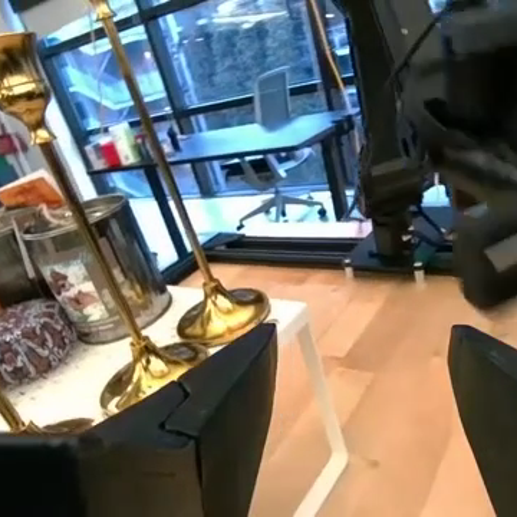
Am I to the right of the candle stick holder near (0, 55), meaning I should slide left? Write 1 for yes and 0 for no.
1

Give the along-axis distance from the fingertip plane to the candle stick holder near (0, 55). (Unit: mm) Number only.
122

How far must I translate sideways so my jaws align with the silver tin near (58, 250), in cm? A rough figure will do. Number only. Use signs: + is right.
-19

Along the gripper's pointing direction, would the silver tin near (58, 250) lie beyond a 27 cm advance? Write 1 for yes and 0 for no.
0

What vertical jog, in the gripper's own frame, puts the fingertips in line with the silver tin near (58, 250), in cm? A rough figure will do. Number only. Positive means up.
-4

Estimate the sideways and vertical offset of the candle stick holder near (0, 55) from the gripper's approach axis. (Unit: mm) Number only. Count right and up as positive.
-149, 72

